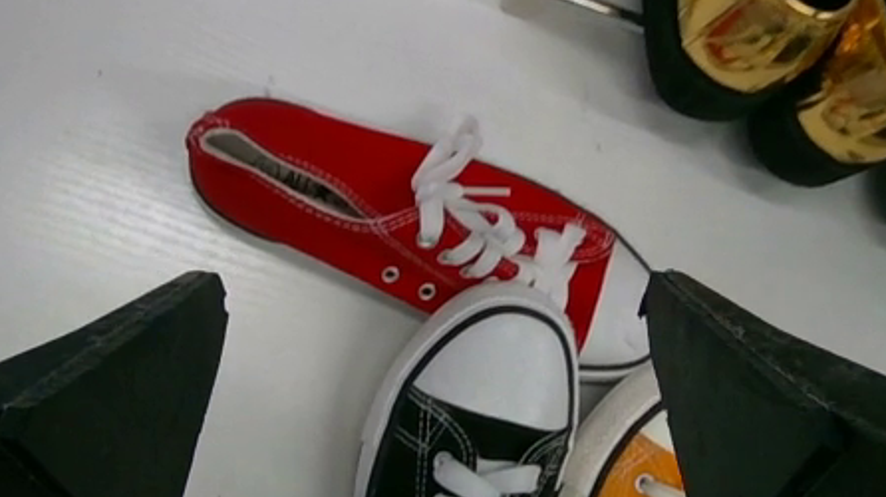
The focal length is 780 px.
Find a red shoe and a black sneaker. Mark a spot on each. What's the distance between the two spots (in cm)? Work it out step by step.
Red shoe: pixel (372, 203), depth ≈ 34.0 cm
Black sneaker: pixel (473, 416), depth ≈ 32.6 cm
Offset in the image plane ≈ 9.9 cm
Depth offset = 34.0 - 32.6 = 1.4 cm
Straight-line distance = √(offset in the image plane² + depth offset²) = √(9.9² + 1.4²) = 10.0 cm
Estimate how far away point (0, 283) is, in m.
0.340
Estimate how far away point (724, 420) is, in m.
0.106
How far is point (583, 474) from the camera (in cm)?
36.1
